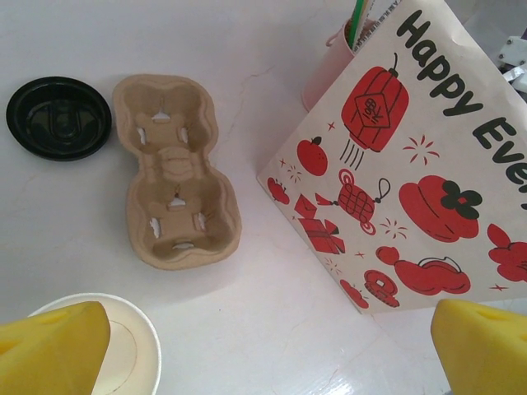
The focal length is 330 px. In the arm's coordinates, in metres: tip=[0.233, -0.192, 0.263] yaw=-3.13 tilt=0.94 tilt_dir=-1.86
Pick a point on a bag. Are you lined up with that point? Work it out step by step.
Bag: pixel (399, 178)
Where the gripper would land if it went straight down: (172, 338)
Offset right in the image ≈ 0.138 m
Offset up in the image ≈ 0.108 m
Image right, in the arm's axes = (cos(yaw), sin(yaw)) = (cos(-3.13), sin(-3.13)) = (-1.000, -0.012)
Image up, in the arm's axes = (-sin(yaw), cos(yaw)) = (0.012, -1.000)
Move = offset right × image right + offset up × image up = 0.138 × (-1.000, -0.012) + 0.108 × (0.012, -1.000) = (-0.137, -0.110) m
New position = tip + move = (0.233, -0.192) + (-0.137, -0.110) = (0.096, -0.302) m
Length of the move = √((-0.137)² + (-0.110)²) = 0.176 m
Lined up (within 0.02 m)? 0.176 ≥ 0.02, so no
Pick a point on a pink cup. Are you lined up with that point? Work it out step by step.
Pink cup: pixel (339, 55)
Where the gripper would land if it went straight down: (172, 338)
Offset right in the image ≈ 0.149 m
Offset up in the image ≈ 0.309 m
Image right, in the arm's axes = (cos(yaw), sin(yaw)) = (cos(-3.13), sin(-3.13)) = (-1.000, -0.012)
Image up, in the arm's axes = (-sin(yaw), cos(yaw)) = (0.012, -1.000)
Move = offset right × image right + offset up × image up = 0.149 × (-1.000, -0.012) + 0.309 × (0.012, -1.000) = (-0.145, -0.311) m
New position = tip + move = (0.233, -0.192) + (-0.145, -0.311) = (0.088, -0.503) m
Length of the move = √((-0.145)² + (-0.311)²) = 0.343 m
Lined up (within 0.02 m)? 0.343 ≥ 0.02, so no
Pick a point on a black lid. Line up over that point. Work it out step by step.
Black lid: pixel (59, 118)
Where the gripper would land if it went straight down: (172, 338)
Offset right in the image ≈ -0.140 m
Offset up in the image ≈ 0.207 m
Image right, in the arm's axes = (cos(yaw), sin(yaw)) = (cos(-3.13), sin(-3.13)) = (-1.000, -0.012)
Image up, in the arm's axes = (-sin(yaw), cos(yaw)) = (0.012, -1.000)
Move = offset right × image right + offset up × image up = -0.140 × (-1.000, -0.012) + 0.207 × (0.012, -1.000) = (0.142, -0.205) m
New position = tip + move = (0.233, -0.192) + (0.142, -0.205) = (0.375, -0.397) m
Length of the move = √(0.142² + (-0.205)²) = 0.249 m
Lined up before the move (within 0.02 m)? 0.249 ≥ 0.02, so no
